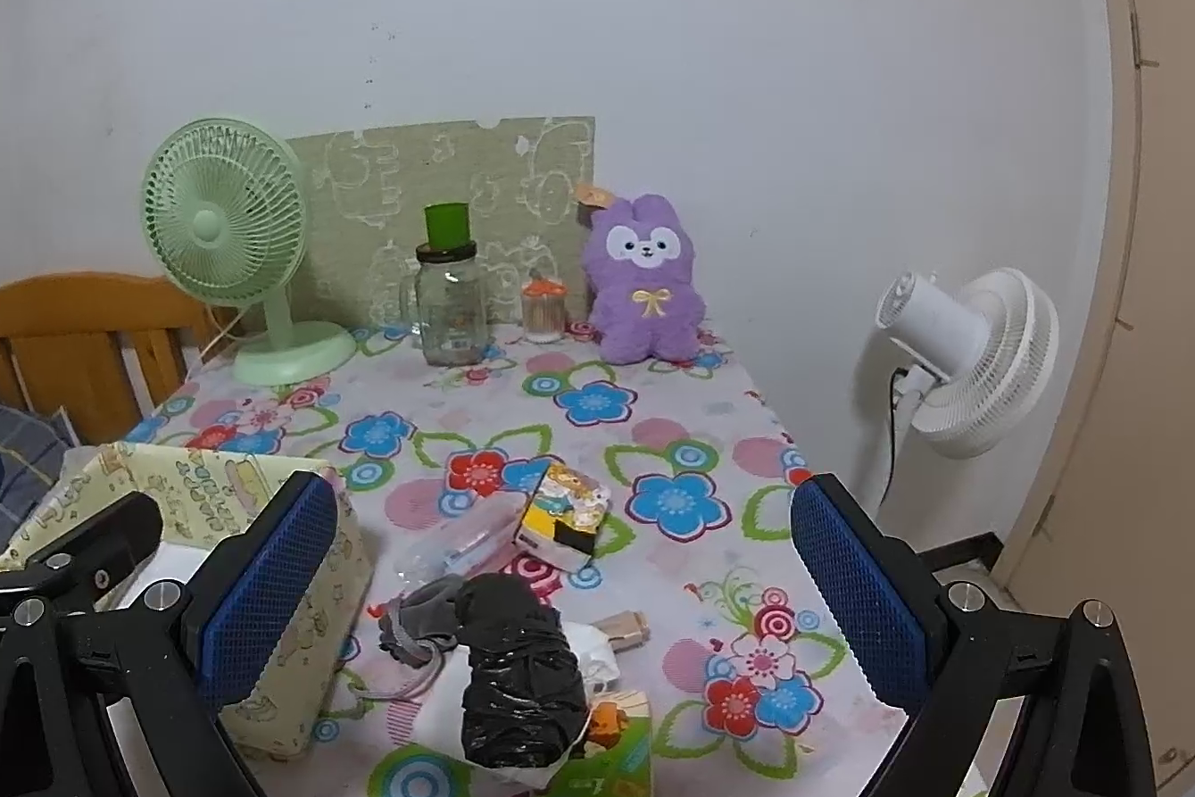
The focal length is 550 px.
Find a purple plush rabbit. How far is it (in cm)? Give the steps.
Position in the image: (638, 254)
Edge pixels: (592, 286), (691, 275)
Span in the image = sqrt((691 - 592)**2 + (286 - 275)**2) = 100 px
True span ~ 12.0 cm
Distance from the camera = focal length * true span / span in the image = 550 * 12.0 / 100 = 66.0 cm
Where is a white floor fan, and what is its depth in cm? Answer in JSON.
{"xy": [980, 347], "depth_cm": 58.8}
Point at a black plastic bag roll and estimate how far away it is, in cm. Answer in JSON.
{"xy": [524, 701], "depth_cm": 18.0}
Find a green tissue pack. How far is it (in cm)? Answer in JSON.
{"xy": [603, 786], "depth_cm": 17.5}
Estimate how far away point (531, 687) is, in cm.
18.6
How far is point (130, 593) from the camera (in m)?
0.27
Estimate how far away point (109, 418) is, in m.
0.79
